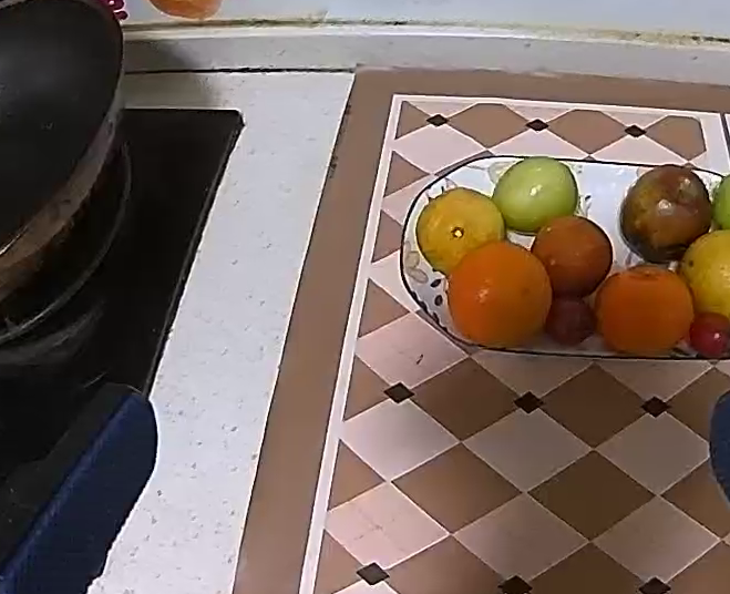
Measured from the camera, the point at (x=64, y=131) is 485 mm away.
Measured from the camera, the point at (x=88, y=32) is 451 mm away.
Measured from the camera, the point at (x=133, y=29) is 598 mm away.
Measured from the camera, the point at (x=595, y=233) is 411 mm away.
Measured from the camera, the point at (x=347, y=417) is 432 mm away.
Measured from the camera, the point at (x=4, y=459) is 437 mm away.
